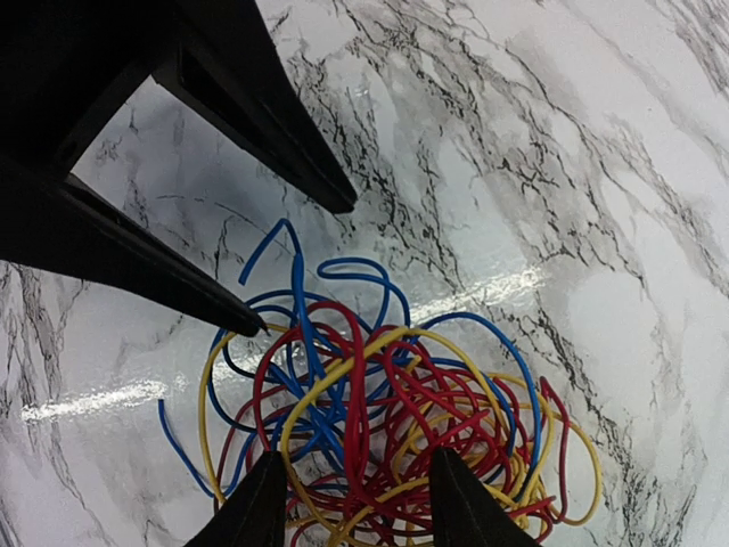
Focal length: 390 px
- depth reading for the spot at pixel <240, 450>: 13.4 cm
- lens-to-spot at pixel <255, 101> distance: 7.5 cm
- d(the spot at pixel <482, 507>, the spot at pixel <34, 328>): 20.5 cm
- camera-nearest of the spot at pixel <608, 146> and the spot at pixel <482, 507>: The spot at pixel <482, 507>
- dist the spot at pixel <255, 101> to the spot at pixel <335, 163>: 2.5 cm
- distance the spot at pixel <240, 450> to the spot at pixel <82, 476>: 9.0 cm
